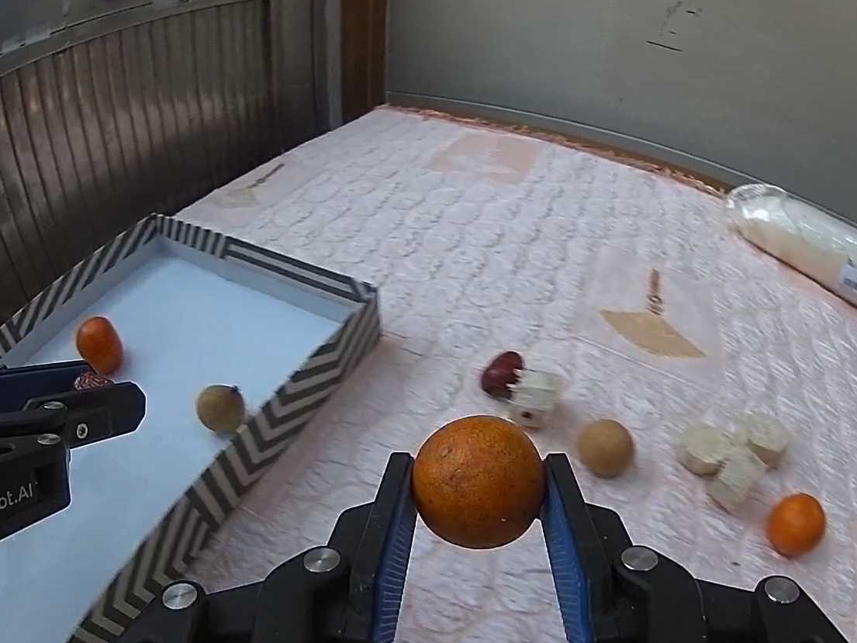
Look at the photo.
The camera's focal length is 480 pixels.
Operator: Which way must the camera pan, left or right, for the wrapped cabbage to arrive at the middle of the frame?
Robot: Right.
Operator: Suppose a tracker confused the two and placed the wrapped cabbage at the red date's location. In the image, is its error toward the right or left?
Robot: Left.
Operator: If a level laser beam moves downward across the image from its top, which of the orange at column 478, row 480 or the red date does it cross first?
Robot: The red date.
